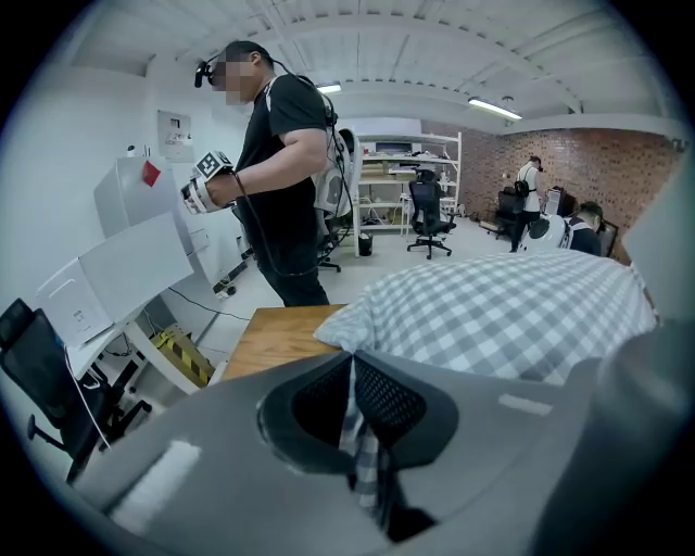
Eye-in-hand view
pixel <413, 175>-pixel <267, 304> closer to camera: Pixel <267, 304>.
